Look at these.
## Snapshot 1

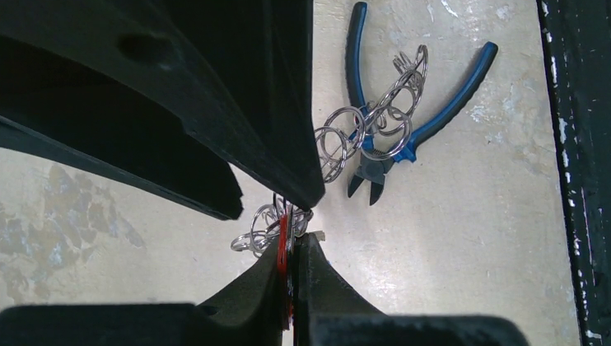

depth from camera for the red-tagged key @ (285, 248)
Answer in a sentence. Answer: From where the picture was taken, the red-tagged key @ (285, 248) is about 121 millimetres away.
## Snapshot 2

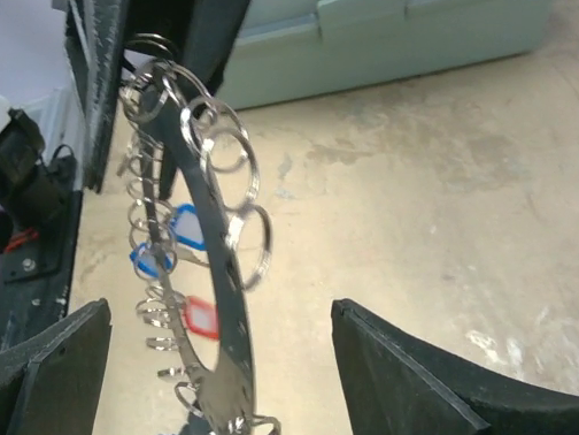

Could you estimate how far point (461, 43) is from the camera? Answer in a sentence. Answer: Point (461, 43) is at a depth of 589 millimetres.
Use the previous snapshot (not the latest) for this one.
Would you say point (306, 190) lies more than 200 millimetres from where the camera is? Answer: No
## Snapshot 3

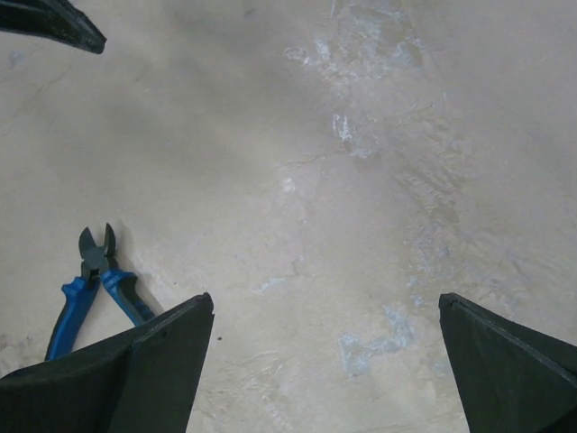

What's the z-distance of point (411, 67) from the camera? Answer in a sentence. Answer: Along the camera's viewing axis, point (411, 67) is 307 millimetres out.
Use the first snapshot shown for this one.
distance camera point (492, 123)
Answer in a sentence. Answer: The distance from the camera to point (492, 123) is 271 millimetres.
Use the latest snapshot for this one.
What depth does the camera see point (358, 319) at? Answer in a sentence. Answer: Along the camera's viewing axis, point (358, 319) is 283 millimetres out.
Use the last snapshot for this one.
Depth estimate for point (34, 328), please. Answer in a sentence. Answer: The image puts point (34, 328) at a depth of 346 millimetres.
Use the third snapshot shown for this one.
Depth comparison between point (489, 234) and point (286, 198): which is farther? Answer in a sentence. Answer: Between point (489, 234) and point (286, 198), the more distant from the lens is point (286, 198).
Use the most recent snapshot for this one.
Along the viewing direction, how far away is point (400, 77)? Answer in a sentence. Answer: The depth of point (400, 77) is 307 millimetres.
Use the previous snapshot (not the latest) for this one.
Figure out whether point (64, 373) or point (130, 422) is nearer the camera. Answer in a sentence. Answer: The nearer to the camera, of point (130, 422) and point (64, 373), is point (64, 373).
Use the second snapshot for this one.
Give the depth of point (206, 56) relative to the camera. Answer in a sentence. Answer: The camera sees point (206, 56) at a depth of 170 millimetres.
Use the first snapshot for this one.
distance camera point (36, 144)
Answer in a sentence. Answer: Point (36, 144) appears at a camera distance of 88 millimetres.
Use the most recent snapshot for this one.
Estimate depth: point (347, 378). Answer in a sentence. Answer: The depth of point (347, 378) is 277 millimetres.
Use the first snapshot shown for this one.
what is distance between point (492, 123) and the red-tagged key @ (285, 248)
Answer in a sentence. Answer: The distance of point (492, 123) from the red-tagged key @ (285, 248) is about 224 millimetres.
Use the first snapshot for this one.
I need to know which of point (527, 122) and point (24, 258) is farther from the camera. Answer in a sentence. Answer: Of point (527, 122) and point (24, 258), the camera is farther from point (24, 258).
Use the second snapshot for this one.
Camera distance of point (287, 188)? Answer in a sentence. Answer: The depth at point (287, 188) is 556 millimetres.
